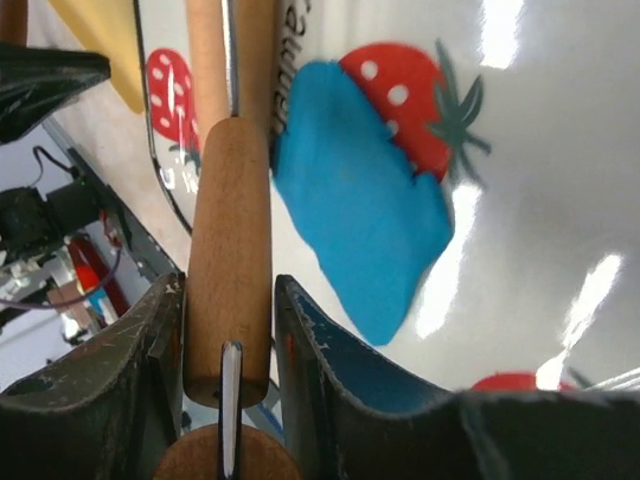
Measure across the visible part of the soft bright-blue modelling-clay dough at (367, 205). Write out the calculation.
Actual span ≈ 8.7 cm
Opposite edges: (293, 81), (415, 286)
Span in pixels = sqrt((415 - 293)^2 + (286 - 81)^2) = 239 px
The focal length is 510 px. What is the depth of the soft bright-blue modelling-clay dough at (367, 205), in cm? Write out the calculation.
Depth = focal length * actual span / span in pixels = 510 * 8.7 / 239 = 18.6 cm
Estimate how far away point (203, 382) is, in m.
0.114
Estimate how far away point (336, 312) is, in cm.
24.9
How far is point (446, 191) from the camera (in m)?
0.151
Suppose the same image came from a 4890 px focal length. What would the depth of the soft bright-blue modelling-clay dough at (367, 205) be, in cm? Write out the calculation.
Depth = focal length * actual span / span in pixels = 4890 * 8.7 / 239 = 178.0 cm
